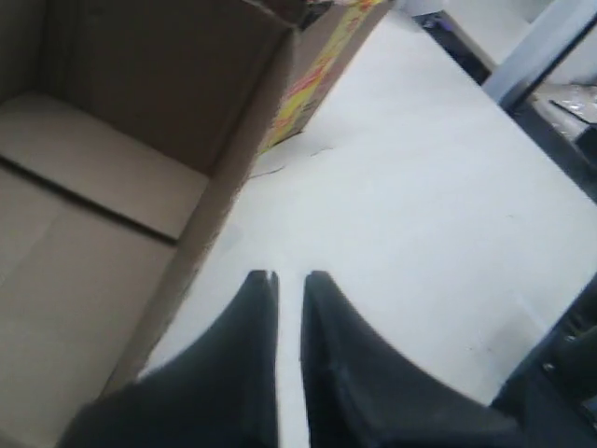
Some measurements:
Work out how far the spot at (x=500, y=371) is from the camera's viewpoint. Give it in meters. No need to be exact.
0.49 meters
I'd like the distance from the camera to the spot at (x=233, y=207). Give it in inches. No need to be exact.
19 inches
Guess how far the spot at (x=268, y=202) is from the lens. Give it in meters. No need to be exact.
0.50 meters
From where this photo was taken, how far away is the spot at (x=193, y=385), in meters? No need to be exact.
0.06 meters
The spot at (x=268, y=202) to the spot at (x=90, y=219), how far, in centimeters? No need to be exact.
18 centimeters
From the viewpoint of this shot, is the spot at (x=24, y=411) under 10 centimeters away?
no
